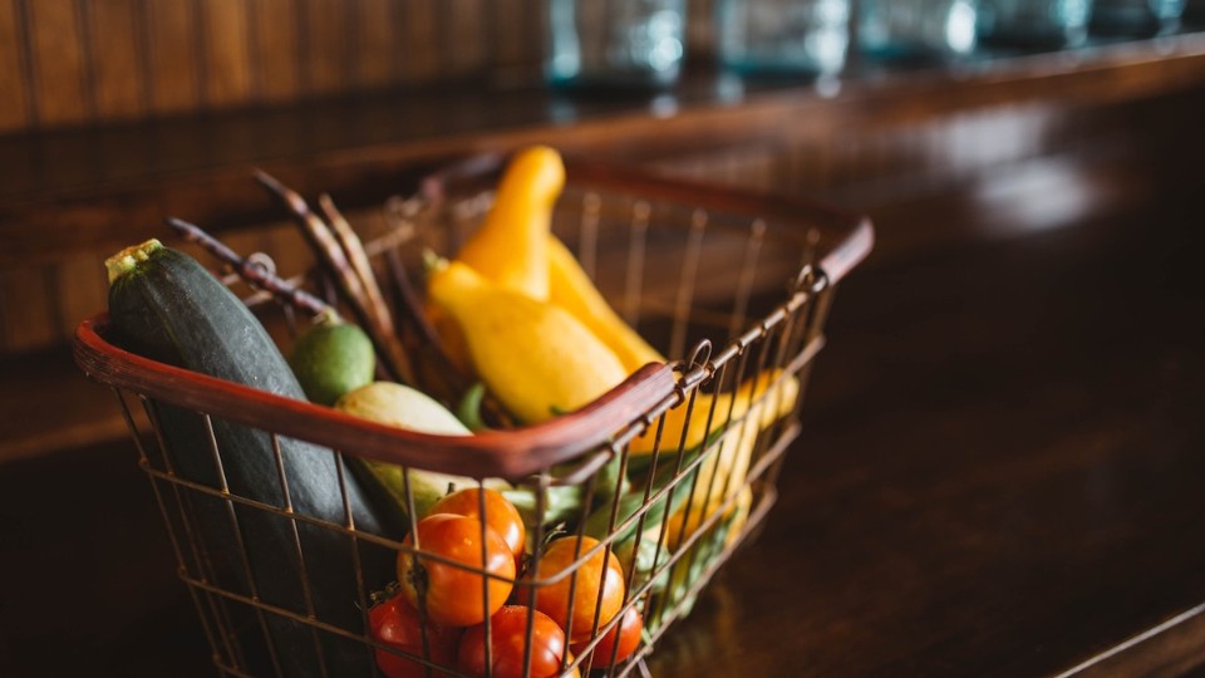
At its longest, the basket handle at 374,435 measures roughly 9.4 in.
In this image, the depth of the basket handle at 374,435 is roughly 26.6 in.
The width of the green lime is 1.7 in.
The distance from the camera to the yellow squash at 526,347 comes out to 37.6 in.
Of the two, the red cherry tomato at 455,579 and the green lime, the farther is the green lime.
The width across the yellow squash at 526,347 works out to 2.3 in.
